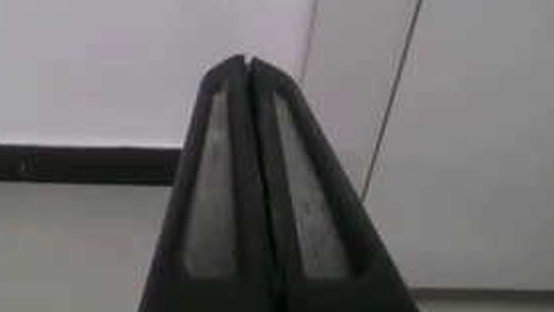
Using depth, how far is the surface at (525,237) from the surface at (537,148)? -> Roughly 126 millimetres.
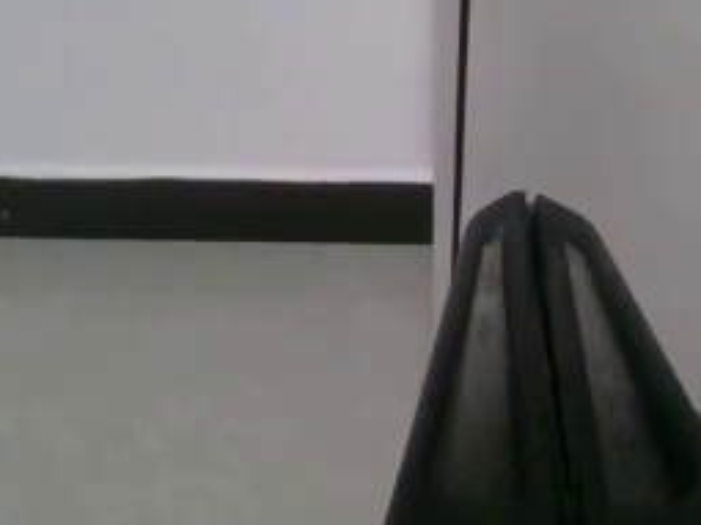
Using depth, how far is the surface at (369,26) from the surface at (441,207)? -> Roughly 267 millimetres.
